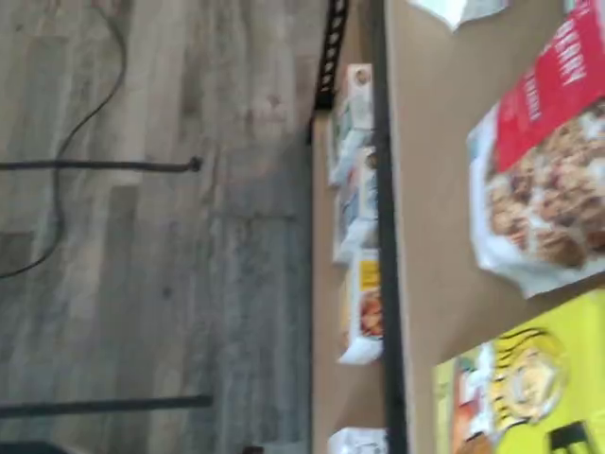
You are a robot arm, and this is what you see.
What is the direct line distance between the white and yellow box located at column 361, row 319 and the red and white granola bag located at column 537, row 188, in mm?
around 527 mm
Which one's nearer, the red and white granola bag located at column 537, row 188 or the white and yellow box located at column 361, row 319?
the red and white granola bag
